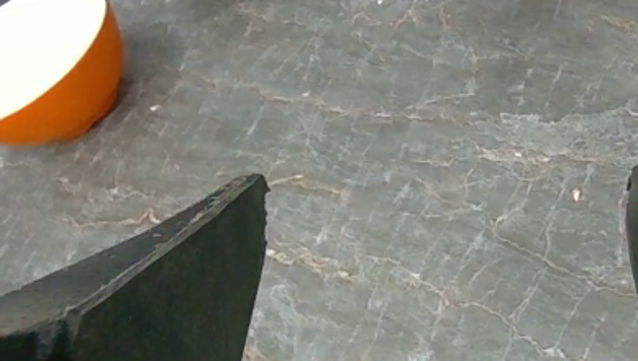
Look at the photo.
Question: Depth comparison between the spot at pixel [45, 340] and the spot at pixel [517, 333]: which is farther? Reply in plain English.
Answer: It would be the spot at pixel [517, 333].

Question: Is the spot at pixel [240, 210] less than 26 cm out from the lens? Reply YES or NO.
Answer: YES

Question: what is distance of the spot at pixel [551, 196] to the camera
Use cm. Reply in plain English.
Answer: It's 29.8 cm away.

